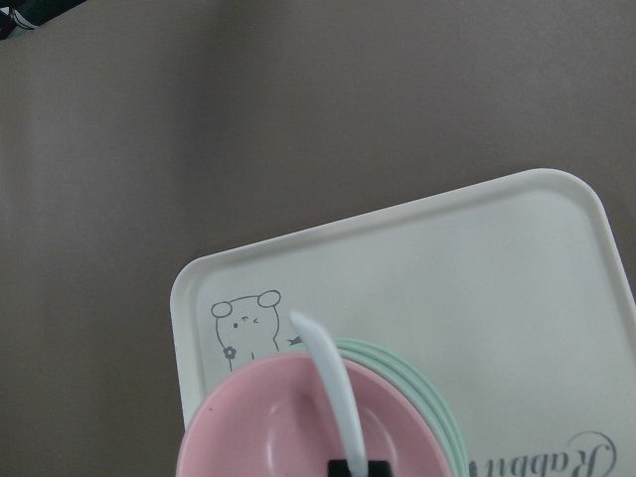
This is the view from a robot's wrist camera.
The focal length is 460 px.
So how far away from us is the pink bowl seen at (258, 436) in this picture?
10.3 inches.

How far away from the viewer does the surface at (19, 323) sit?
17.5 inches.

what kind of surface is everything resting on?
a plain brownish-grey surface

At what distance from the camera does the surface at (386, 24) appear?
14.0 inches.

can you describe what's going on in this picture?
a white tray with a cartoon animal and some lettering printed on it sits on a plain brownish-grey surface. a pink bowl is stacked on pale green ones at the tray's near side, with a white spoon over it at the gripper's dark tips. part of something dark green pokes in at the top left corner.

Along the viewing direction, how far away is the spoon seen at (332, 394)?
7.8 inches.

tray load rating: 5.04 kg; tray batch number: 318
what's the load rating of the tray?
5.04 kg

